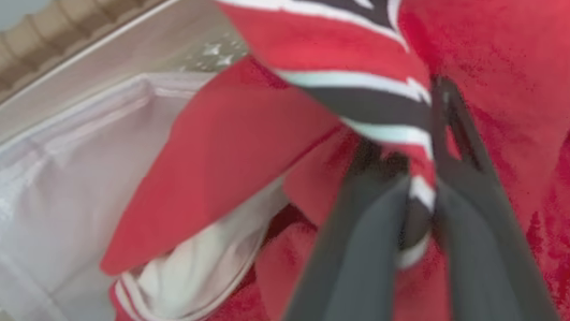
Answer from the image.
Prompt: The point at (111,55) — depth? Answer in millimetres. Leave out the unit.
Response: 149

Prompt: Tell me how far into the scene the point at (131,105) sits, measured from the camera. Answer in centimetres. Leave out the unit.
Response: 16.5

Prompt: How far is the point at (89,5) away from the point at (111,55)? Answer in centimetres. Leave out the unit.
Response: 2.0

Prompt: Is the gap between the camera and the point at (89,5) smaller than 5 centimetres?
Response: No

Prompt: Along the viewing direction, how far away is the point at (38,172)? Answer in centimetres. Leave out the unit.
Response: 16.1

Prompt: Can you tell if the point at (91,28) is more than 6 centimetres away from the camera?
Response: Yes

